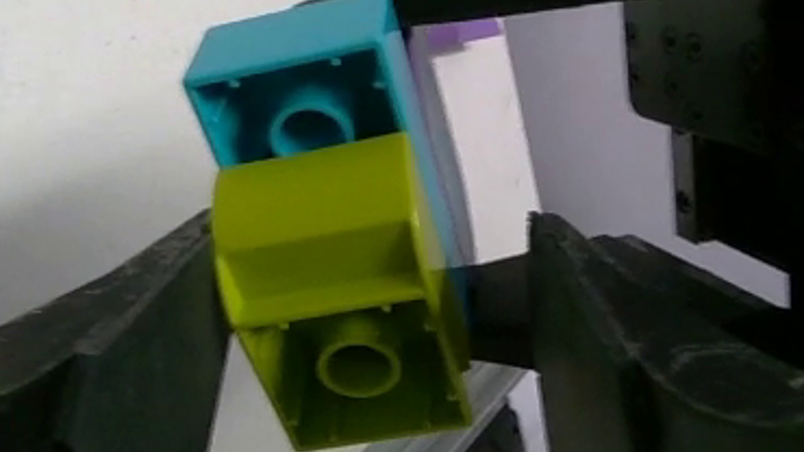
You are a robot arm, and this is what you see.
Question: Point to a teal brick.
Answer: (294, 94)

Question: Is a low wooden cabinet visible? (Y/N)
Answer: N

